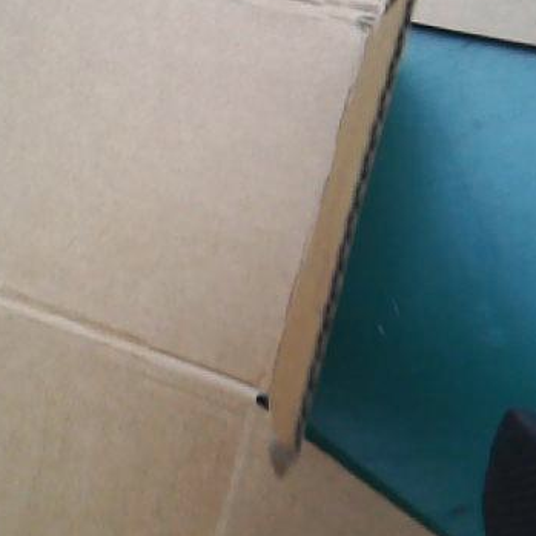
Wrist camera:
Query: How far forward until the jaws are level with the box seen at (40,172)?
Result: 12 centimeters
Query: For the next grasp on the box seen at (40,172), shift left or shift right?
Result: left
